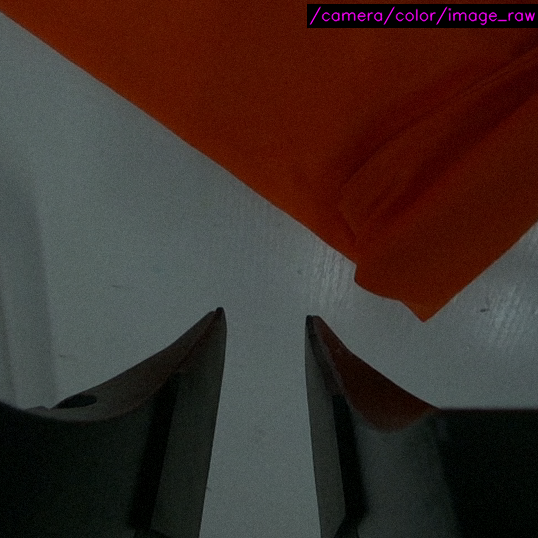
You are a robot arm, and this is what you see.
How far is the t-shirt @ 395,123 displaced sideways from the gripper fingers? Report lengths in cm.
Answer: right 5.7 cm
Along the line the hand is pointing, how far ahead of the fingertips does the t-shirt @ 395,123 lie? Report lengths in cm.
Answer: 10.0 cm
